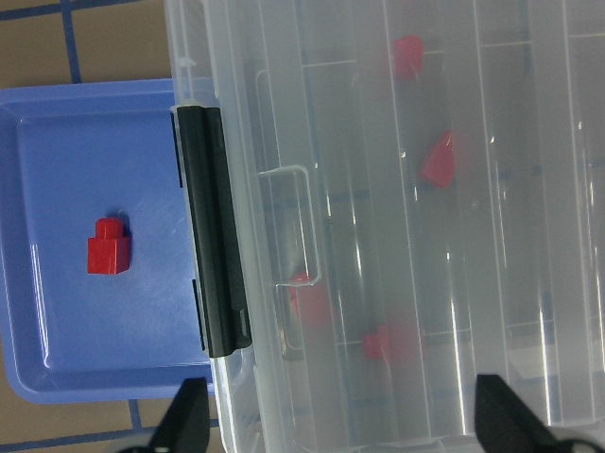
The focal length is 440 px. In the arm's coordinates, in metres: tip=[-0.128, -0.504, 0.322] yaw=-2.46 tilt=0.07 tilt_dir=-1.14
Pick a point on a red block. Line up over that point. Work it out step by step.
Red block: pixel (110, 245)
Going straight down, the gripper lands at: (314, 267)
Gap right in the image ≈ -0.209 m
Gap up in the image ≈ 0.031 m
Image right, in the arm's axes = (cos(yaw), sin(yaw)) = (cos(-2.46), sin(-2.46)) = (-0.777, -0.630)
Image up, in the arm's axes = (-sin(yaw), cos(yaw)) = (0.630, -0.777)
Move = gap right × image right + gap up × image up = -0.209 × (-0.777, -0.630) + 0.031 × (0.630, -0.777) = (0.182, 0.108) m
New position = tip + move = (-0.128, -0.504) + (0.182, 0.108) = (0.054, -0.396) m
Distance to move = √(0.182² + 0.108²) = 0.212 m
Already lined up (within 0.02 m)? 0.212 ≥ 0.02, so no
